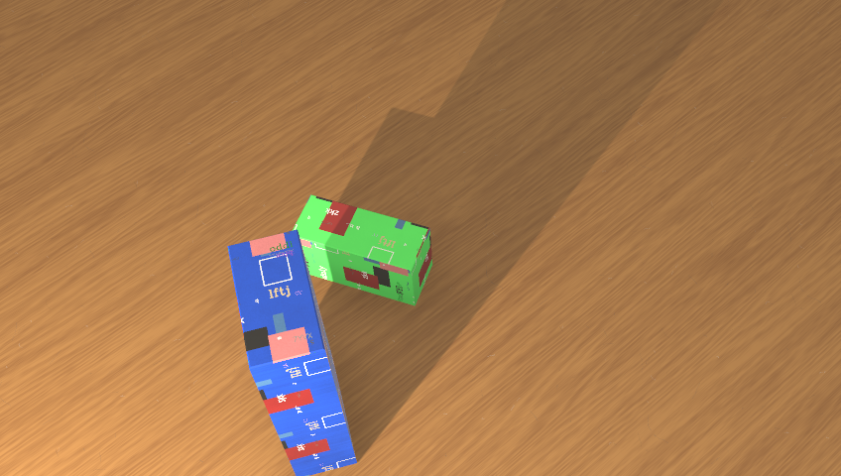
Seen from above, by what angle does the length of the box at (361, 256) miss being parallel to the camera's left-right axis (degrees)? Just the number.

20

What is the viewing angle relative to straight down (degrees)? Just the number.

34

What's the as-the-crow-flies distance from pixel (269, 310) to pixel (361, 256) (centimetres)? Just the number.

16.0

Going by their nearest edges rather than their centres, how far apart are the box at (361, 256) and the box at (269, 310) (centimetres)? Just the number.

5.8

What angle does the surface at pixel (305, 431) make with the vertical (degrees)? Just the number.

0

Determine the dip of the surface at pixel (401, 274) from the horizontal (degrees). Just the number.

90

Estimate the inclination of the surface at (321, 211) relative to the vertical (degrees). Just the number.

90

